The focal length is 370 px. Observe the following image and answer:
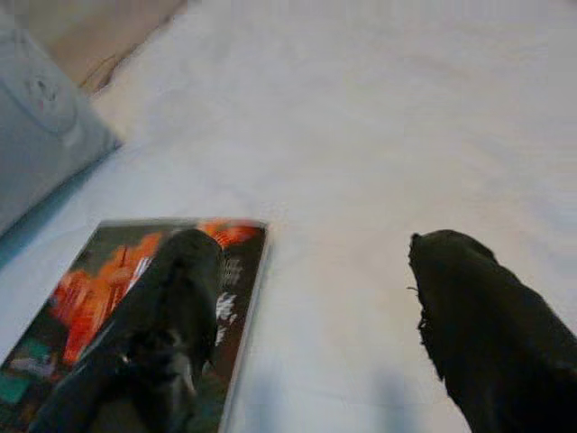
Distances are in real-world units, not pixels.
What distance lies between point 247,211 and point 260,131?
0.128m

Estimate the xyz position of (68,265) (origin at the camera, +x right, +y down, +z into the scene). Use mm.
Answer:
(-168, 37, 285)

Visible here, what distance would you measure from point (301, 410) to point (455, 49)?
0.501m

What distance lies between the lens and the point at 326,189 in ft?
1.048

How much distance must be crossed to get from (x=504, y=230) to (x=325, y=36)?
436 mm

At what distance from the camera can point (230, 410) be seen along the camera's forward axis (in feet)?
0.640

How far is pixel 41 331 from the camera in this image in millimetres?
236

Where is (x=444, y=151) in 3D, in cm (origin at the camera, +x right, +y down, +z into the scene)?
(14.8, -6.2, 34.3)

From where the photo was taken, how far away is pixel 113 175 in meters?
0.370

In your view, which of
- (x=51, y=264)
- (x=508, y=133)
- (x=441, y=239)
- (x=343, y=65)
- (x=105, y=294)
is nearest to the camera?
(x=441, y=239)

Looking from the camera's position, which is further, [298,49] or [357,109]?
[298,49]

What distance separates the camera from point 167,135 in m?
0.414

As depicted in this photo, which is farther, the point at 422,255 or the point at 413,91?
the point at 413,91

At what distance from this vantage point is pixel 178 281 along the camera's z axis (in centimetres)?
7.3

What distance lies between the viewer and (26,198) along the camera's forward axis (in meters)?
0.316

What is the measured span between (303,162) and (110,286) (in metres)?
0.195

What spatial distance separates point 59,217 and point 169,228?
4.85 inches

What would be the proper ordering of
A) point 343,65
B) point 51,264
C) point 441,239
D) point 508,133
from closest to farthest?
point 441,239 < point 51,264 < point 508,133 < point 343,65

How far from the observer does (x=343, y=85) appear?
17.93 inches

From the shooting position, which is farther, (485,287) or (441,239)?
(441,239)

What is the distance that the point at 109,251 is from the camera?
277 millimetres

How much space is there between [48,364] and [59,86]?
253 millimetres

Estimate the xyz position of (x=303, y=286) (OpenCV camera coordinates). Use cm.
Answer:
(1.1, 4.7, 25.1)
